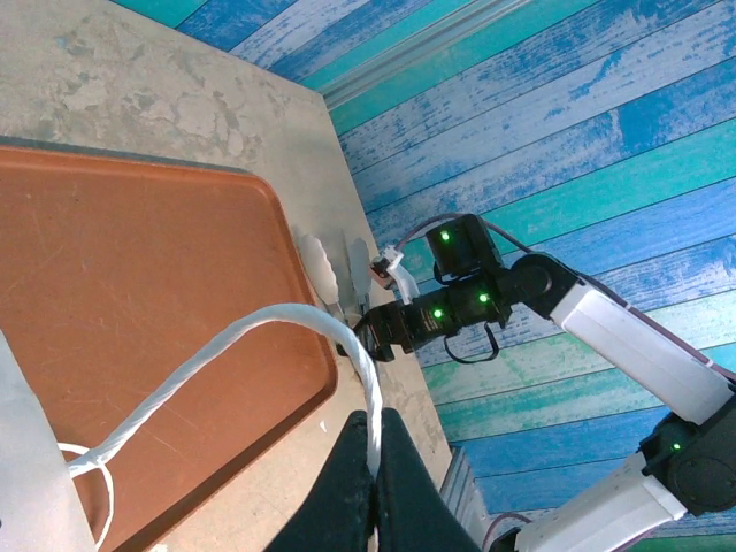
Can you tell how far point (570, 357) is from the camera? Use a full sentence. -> Looking through the camera, point (570, 357) is about 77.5 centimeters away.
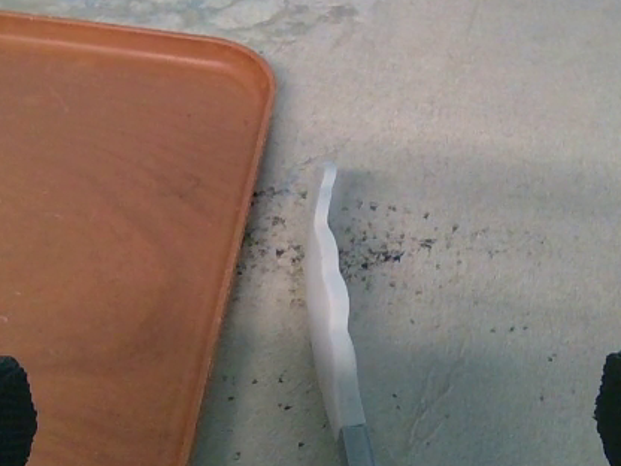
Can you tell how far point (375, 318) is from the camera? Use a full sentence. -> Looking through the camera, point (375, 318) is about 19.9 centimeters away.
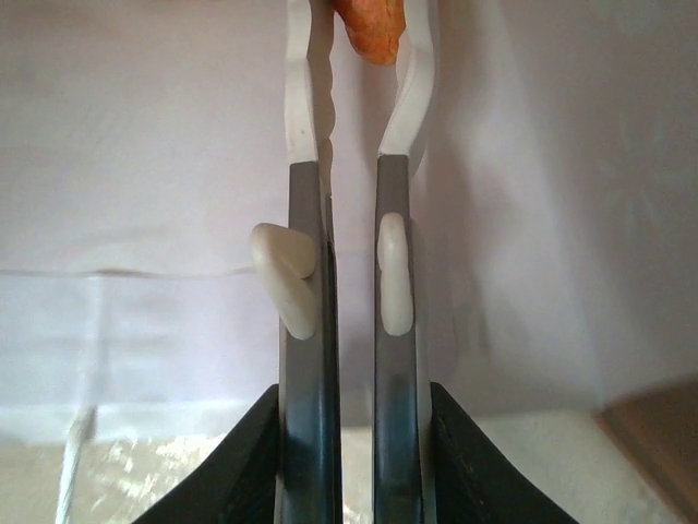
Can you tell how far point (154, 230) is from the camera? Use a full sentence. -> Looking through the camera, point (154, 230) is about 19.4 centimeters away.
